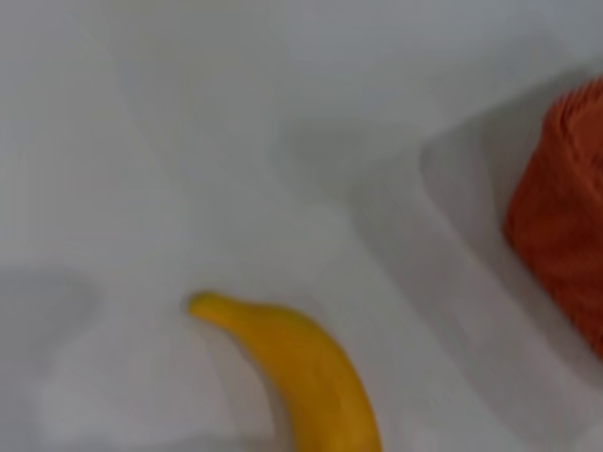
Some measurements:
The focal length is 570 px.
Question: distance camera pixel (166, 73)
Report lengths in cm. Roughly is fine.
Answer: It's 34 cm away.

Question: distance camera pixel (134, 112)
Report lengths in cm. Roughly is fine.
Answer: It's 32 cm away.

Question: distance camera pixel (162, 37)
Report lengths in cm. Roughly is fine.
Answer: It's 35 cm away.

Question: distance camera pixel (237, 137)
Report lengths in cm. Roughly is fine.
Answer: It's 34 cm away.

